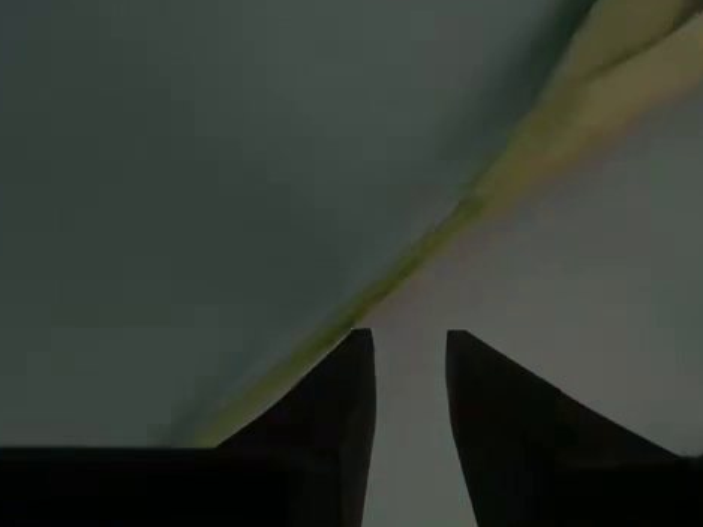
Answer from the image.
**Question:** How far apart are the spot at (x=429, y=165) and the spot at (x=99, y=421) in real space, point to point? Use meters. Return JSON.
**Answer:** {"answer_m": 0.111}

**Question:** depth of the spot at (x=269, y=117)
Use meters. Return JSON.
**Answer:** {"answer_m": 0.108}

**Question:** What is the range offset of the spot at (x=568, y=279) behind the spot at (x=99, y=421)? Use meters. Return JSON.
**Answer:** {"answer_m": 0.032}

